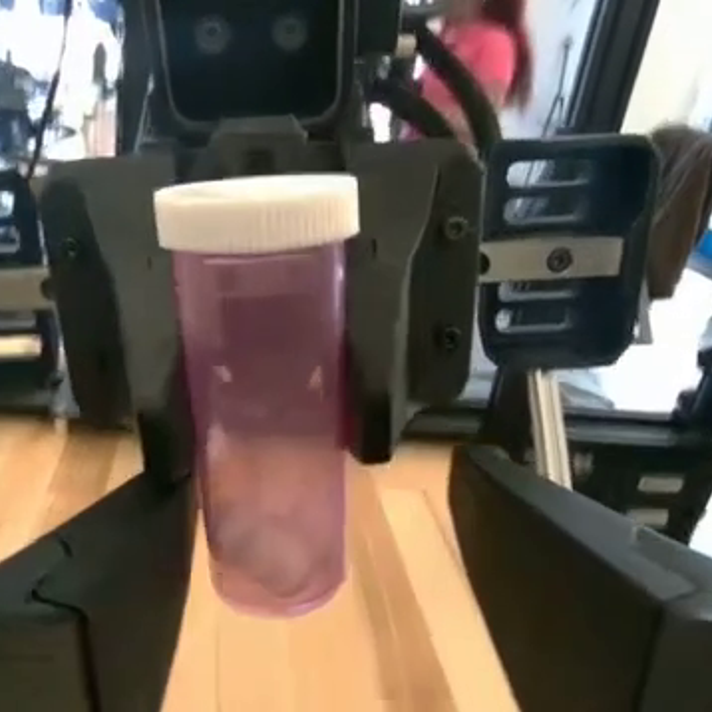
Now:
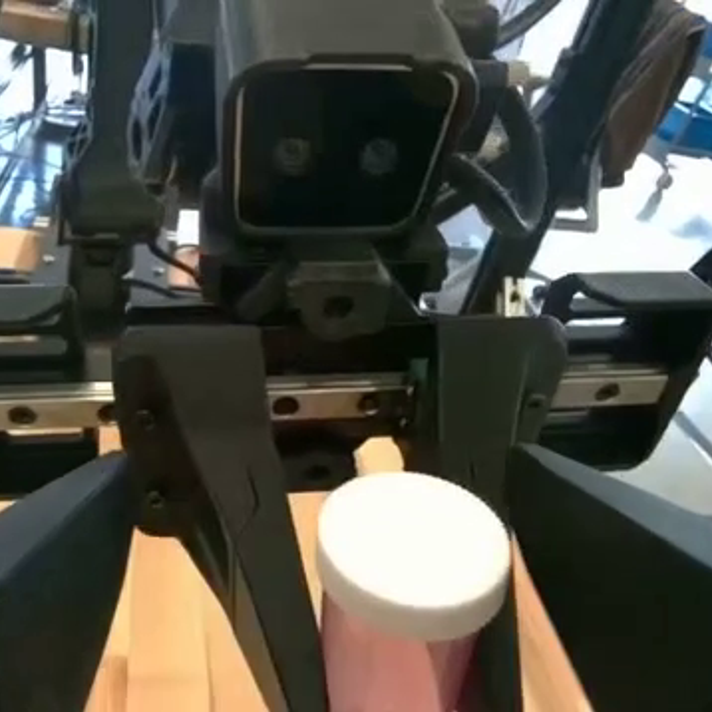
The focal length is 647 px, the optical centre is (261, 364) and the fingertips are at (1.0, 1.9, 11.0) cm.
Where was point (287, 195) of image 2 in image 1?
[214, 84]
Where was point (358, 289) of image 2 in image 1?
[276, 141]
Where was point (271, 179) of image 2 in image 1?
[196, 63]
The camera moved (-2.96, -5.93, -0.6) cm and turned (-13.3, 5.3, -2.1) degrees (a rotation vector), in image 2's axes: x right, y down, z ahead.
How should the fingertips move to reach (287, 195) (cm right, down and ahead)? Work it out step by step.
Match in image 1: (214, 84)
Lens distortion: small
With the camera's turn undone = (214, 84) rotated by (13.3, -5.3, 2.1) degrees = (157, -126)
Shift in y = -126 - 195 = -321 px
Pixels from centre = -126 - 364 = -490 px
Depth = (focal length * move down - pixels from centre * move ahead) / shift = (647 * (-5.93) - (-490) * (-0.6)) / (-321) = (-3836.71 - 294) / (-321) = -4130.71 / (-321) = 12.9 cm
Right of the camera = (x - centre x) * depth / focal length = (287 - 261) * 12.9 / 647 = 0.5 cm
Down from the camera = (y - centre y) * depth / focal length = (195 - 364) * 12.9 / 647 = -3.4 cm
Offset = (right, down, depth) - fingertips = (0.5, -3.4, 12.9) - (1.0, 1.9, 11.0) = (-0.5, -5.3, 1.9) cm
Would closing now pinch that exact spot? no
